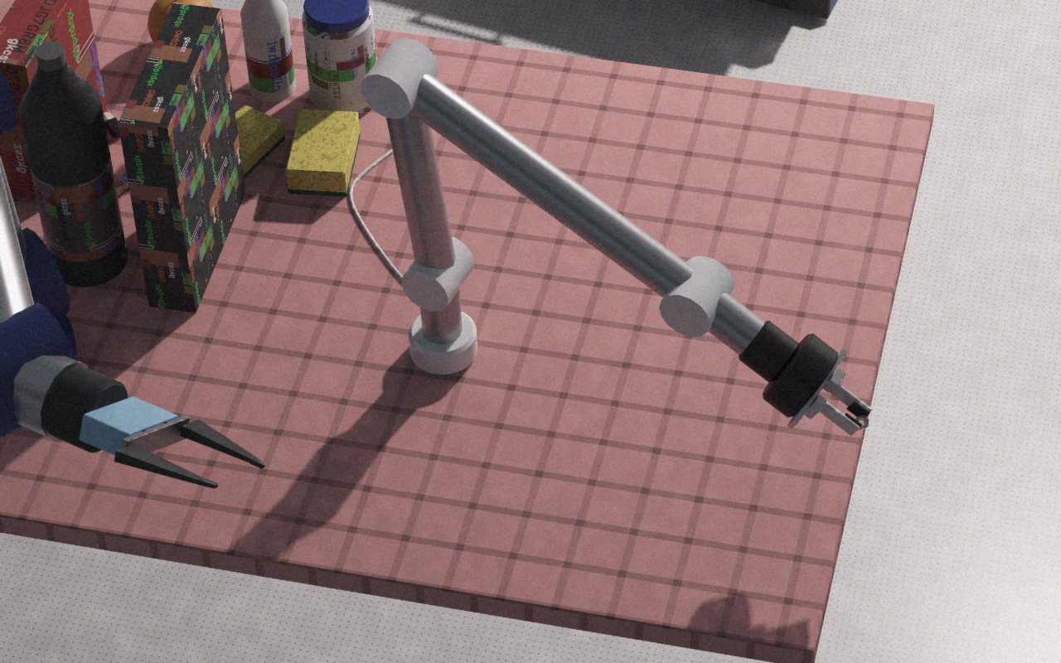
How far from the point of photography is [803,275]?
11.390ft

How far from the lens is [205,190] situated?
11.252 ft

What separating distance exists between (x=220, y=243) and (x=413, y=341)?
0.941 ft

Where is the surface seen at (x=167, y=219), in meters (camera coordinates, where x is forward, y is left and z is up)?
(3.359, 0.390, 0.121)

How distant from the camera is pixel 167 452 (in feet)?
10.89

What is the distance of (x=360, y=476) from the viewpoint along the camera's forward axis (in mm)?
3286

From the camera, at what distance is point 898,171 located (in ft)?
11.76

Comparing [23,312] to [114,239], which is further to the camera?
[114,239]

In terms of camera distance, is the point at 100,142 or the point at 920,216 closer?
the point at 100,142

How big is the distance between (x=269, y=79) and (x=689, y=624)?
3.025 feet

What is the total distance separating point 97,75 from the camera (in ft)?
11.95

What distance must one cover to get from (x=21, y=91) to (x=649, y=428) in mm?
797

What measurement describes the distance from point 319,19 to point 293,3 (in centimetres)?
157.5

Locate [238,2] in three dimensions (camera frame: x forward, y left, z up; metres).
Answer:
(5.140, 0.480, 0.540)

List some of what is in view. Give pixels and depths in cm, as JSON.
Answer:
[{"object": "box", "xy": [183, 157], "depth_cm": 332.9}, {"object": "sponge", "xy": [322, 152], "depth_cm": 357.8}]

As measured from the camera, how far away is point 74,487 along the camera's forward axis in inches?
129.41

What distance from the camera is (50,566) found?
431.9cm

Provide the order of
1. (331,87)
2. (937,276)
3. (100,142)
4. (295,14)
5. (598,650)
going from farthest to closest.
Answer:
(295,14) → (937,276) → (598,650) → (331,87) → (100,142)
